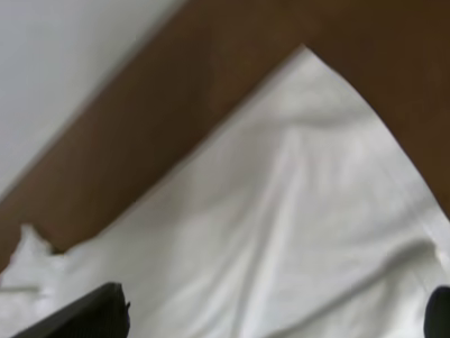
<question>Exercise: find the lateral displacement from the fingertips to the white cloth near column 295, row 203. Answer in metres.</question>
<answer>Lining my fingers up with the white cloth near column 295, row 203 takes a sideways move of 0.016 m right.</answer>
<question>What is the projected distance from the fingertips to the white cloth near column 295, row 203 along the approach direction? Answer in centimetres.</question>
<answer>The approach depth from the fingertips to the white cloth near column 295, row 203 is about 21.3 cm.</answer>
